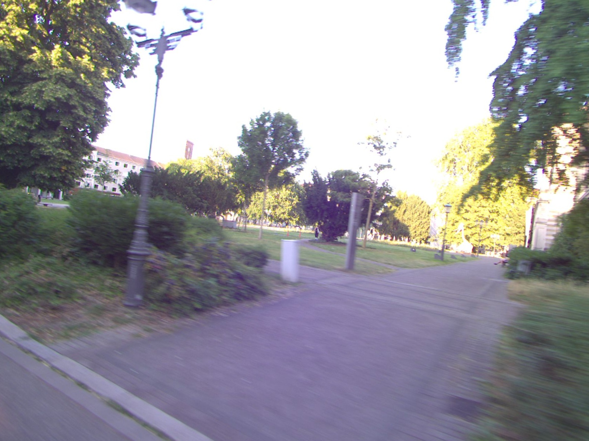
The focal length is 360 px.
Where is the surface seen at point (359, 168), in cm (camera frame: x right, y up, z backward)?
(485, 368, -2676)

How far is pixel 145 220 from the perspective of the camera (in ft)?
16.2

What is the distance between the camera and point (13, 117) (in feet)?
70.6

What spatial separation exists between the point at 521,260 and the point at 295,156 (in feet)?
41.2

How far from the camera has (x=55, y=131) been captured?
23.1 metres

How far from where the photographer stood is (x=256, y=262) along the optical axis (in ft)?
25.9

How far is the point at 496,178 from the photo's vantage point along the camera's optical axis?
12507 mm

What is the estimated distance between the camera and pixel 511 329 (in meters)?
5.79

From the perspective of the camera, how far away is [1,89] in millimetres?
21851

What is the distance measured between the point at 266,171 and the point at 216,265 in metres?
15.6

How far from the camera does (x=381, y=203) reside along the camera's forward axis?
26249 mm

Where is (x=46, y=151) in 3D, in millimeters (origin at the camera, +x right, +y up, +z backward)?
(-14392, 3871, -21902)

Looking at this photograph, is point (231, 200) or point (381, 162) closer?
point (381, 162)

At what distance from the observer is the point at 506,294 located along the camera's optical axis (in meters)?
9.68

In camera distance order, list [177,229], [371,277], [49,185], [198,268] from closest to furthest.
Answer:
[198,268] < [177,229] < [371,277] < [49,185]

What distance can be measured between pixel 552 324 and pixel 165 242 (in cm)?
543

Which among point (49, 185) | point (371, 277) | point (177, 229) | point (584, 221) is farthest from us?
point (49, 185)

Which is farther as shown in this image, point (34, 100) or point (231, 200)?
point (231, 200)

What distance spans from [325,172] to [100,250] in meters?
25.9

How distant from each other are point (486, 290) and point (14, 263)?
10658mm

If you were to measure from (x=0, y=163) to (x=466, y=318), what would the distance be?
28.4m

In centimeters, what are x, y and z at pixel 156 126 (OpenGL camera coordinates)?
(-182, 119, -491)

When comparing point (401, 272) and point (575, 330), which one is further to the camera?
point (401, 272)
